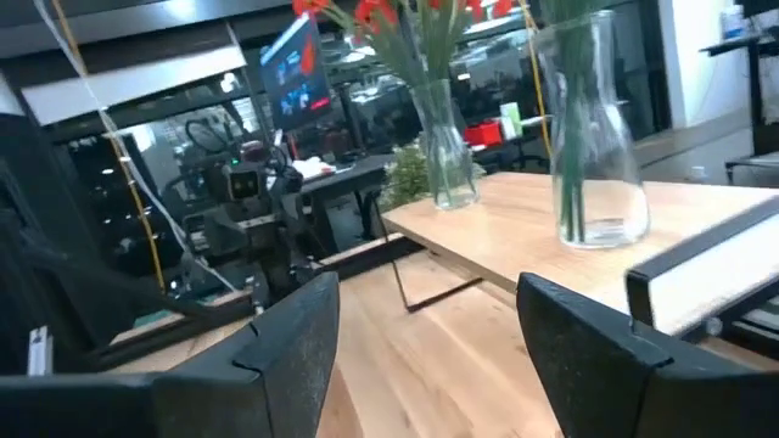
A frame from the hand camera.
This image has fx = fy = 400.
State whether the vase at pixel (601, 208) appears left or right of the gripper. Right.
How far forward until the jaws are level with the vase at pixel (601, 208)? 5.7 in.
